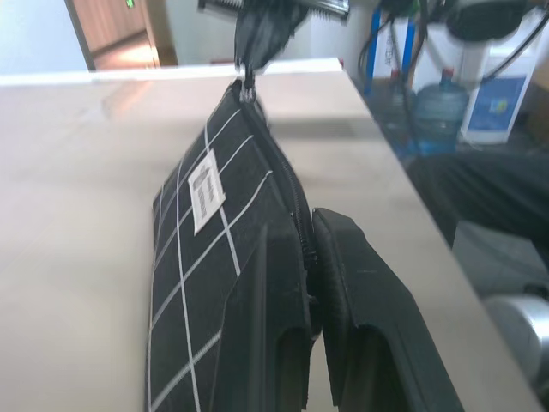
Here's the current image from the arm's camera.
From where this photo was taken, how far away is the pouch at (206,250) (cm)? 16.1
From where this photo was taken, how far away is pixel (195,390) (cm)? 12.6
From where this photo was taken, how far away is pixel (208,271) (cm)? 15.1
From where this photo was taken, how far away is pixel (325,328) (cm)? 6.9
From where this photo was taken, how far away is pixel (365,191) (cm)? 29.8
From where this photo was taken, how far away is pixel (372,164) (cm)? 33.9
